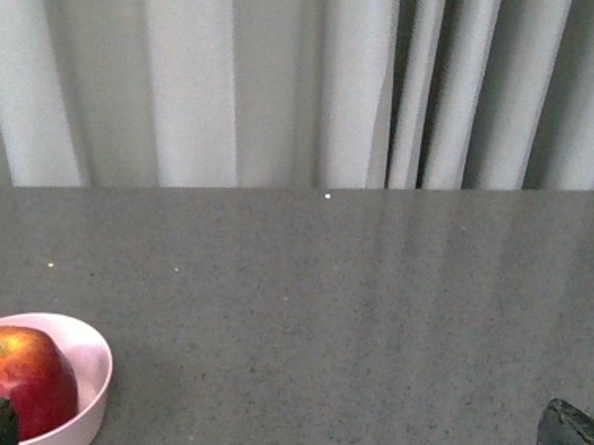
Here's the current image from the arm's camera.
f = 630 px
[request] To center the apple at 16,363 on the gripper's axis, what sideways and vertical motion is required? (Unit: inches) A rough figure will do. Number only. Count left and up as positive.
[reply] (5, -6)
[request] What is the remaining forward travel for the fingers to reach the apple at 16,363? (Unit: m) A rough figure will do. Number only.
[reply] 0.21
